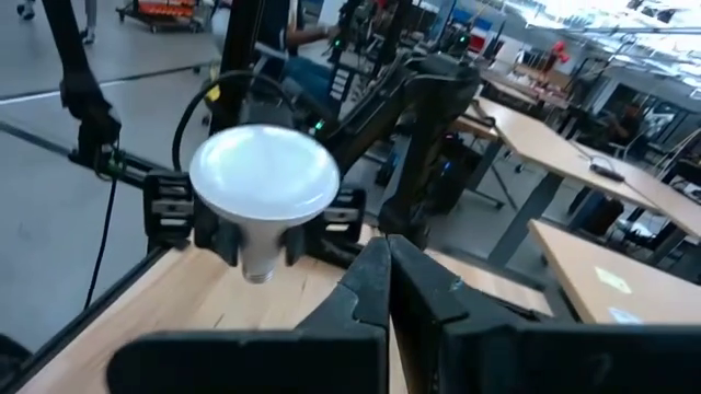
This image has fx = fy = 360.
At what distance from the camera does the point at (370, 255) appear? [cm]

approximately 9.4 cm

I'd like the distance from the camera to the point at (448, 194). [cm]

approximately 281.4 cm

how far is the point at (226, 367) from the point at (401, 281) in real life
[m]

approximately 0.054 m

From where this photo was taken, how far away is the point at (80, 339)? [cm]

approximately 45.4 cm

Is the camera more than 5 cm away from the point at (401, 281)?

yes

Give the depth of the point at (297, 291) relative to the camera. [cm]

approximately 67.2 cm

